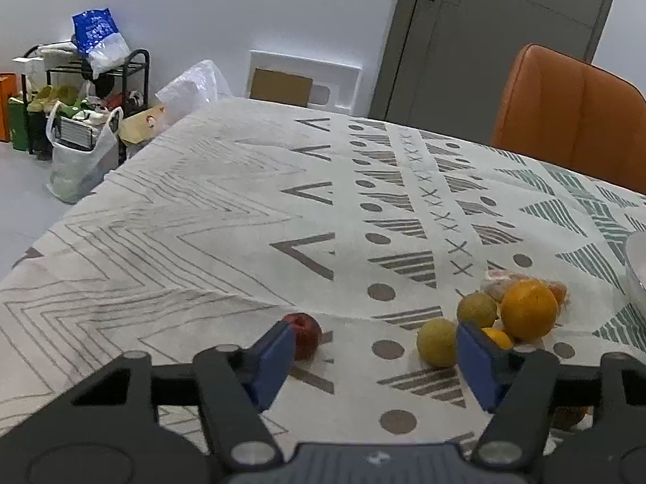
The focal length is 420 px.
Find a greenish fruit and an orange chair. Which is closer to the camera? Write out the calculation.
Greenish fruit: pixel (437, 342), depth: about 22.4 cm
Orange chair: pixel (581, 118), depth: about 82.4 cm
Compare the depths: 22.4 < 82.4
Answer: greenish fruit
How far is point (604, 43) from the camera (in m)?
1.516
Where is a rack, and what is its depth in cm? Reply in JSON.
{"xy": [146, 77], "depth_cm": 156.0}
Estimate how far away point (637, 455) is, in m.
0.051
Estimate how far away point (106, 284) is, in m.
0.209
